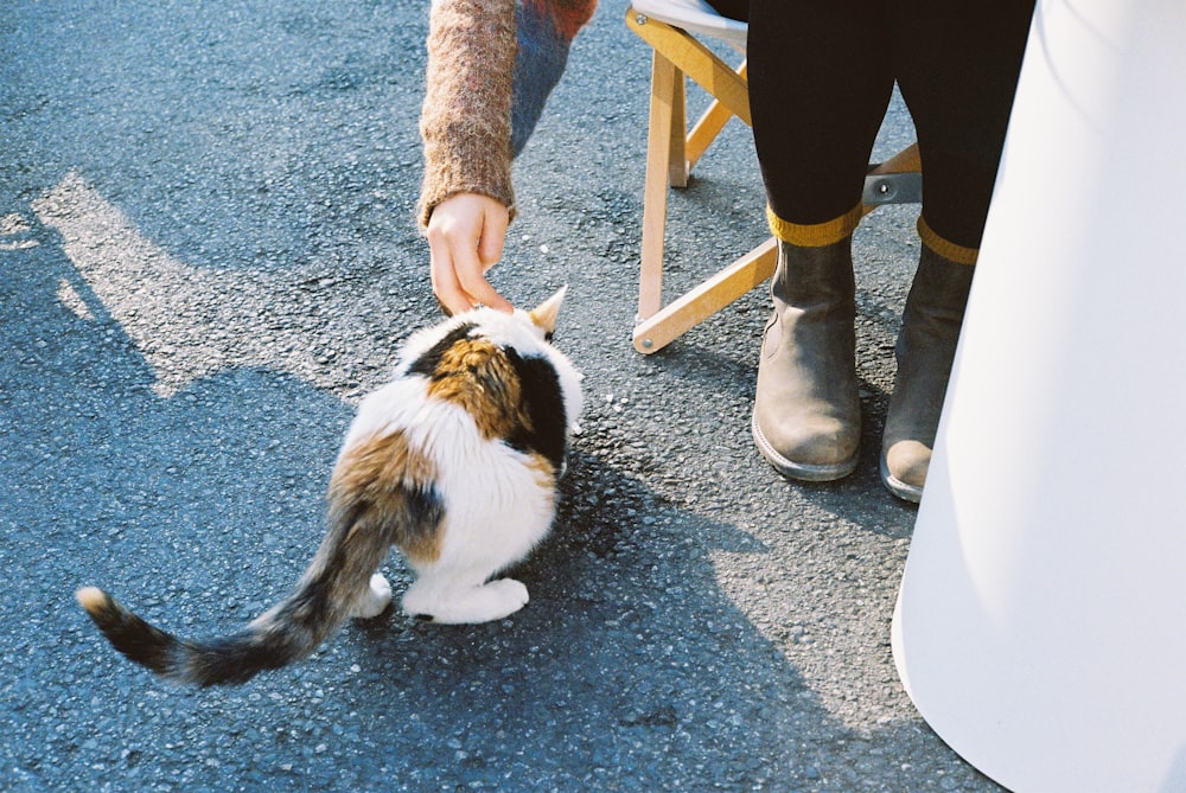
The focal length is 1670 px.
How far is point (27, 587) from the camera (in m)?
1.595
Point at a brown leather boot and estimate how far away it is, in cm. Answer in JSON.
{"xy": [922, 370], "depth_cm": 166.5}
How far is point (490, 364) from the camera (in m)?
1.476
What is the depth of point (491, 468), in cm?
144.6
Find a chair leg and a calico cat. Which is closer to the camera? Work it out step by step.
Chair leg: at (657, 181), depth: about 182.8 cm
Calico cat: at (412, 496), depth: about 141.3 cm
Depths: 141.3 < 182.8
Closer: calico cat
